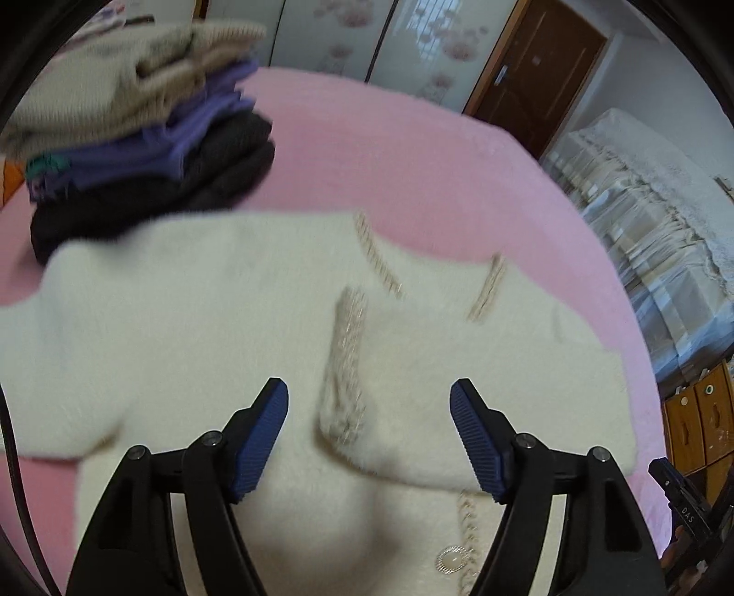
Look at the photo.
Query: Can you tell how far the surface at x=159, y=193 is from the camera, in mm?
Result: Roughly 183 millimetres.
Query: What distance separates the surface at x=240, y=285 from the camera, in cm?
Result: Roughly 20.9 centimetres from the viewpoint.
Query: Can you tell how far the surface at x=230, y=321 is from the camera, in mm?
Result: That's 190 millimetres.
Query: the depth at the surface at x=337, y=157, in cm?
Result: It's roughly 40.7 centimetres from the lens.
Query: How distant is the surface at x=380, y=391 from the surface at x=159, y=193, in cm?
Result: Estimated: 24.9 centimetres.
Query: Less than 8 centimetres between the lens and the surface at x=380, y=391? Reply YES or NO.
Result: NO
